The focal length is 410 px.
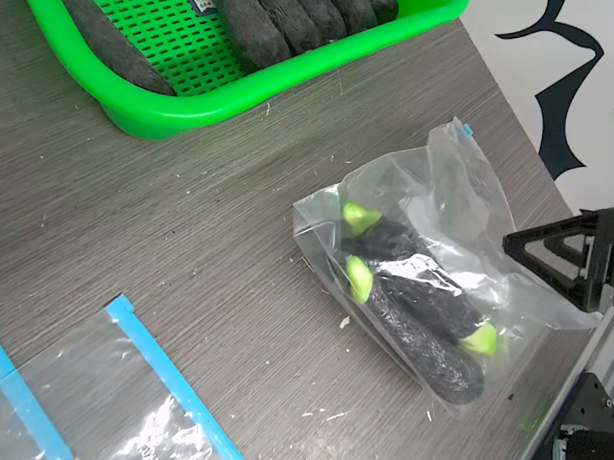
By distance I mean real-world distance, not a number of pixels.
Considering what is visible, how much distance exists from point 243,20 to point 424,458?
37.4cm

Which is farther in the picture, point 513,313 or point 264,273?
point 513,313

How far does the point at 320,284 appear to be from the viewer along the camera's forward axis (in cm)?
34.9

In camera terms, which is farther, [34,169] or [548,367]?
[548,367]

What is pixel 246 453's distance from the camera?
0.279 meters

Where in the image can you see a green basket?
(255, 100)

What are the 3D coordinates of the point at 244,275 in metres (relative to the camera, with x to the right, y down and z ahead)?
(-0.050, 0.034, 0.319)

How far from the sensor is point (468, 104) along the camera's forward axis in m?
0.522

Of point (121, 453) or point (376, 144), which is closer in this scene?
point (121, 453)

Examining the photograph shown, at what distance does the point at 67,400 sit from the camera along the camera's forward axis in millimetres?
236

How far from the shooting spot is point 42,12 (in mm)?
202

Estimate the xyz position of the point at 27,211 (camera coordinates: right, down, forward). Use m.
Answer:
(-0.182, -0.011, 0.258)

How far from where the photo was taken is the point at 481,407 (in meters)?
0.397

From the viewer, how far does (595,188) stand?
59.7cm

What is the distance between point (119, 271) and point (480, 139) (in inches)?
16.85

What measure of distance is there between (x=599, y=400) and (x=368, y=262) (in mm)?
356

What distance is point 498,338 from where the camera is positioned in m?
0.355

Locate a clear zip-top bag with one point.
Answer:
(452, 214)

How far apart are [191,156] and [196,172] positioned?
0.041 feet
